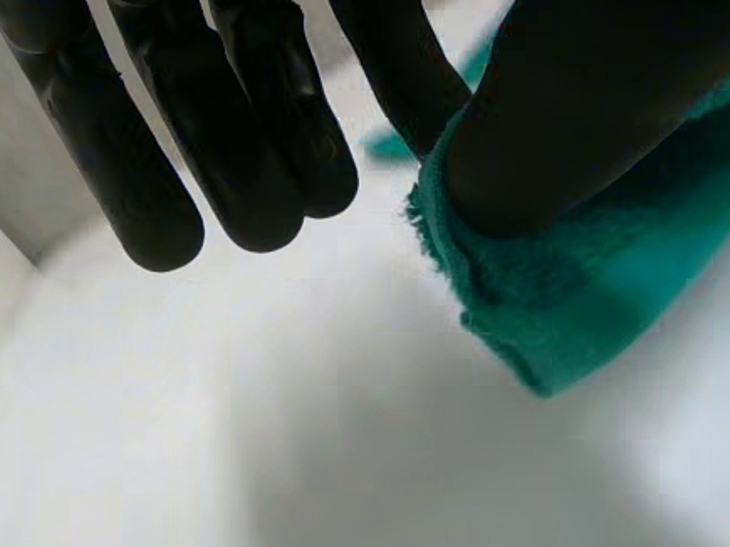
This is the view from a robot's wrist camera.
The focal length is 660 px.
Measured from the camera, the spot at pixel <249, 450> is 9.2 in away.
From the spot at pixel <371, 146> to the spot at pixel <472, 22> it is 7.3 in.
Weighing the spot at pixel <371, 146> against the spot at pixel <492, 403> for camera distance, the nearer is the spot at pixel <492, 403>.
The spot at pixel <128, 344> is at a depth of 13.8 in.
The estimated depth of the spot at pixel <472, 22> from the camera is 20.3 in.
The photo places the spot at pixel <393, 287> at a depth of 10.5 in.
From the lens, the spot at pixel <645, 443> is about 6.4 in away.
The actual distance between the spot at pixel <128, 344> and the spot at pixel <249, 450> is close to 5.8 in.
